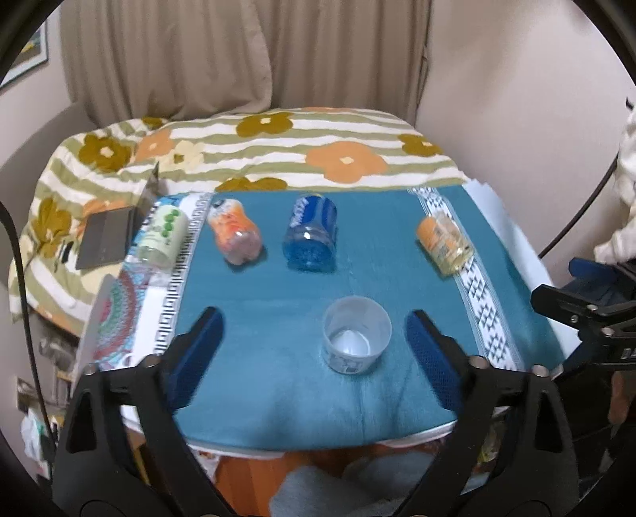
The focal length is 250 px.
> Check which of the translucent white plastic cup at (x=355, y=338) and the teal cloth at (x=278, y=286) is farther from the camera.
the teal cloth
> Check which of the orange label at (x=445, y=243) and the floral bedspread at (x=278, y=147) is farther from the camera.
the floral bedspread
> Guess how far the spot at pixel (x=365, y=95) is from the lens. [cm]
approximately 126.0 centimetres
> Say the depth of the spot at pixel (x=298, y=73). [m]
approximately 1.130 metres
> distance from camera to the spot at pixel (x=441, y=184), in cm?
approximately 71.9 centimetres
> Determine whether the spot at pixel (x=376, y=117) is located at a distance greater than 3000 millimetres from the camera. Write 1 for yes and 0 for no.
0
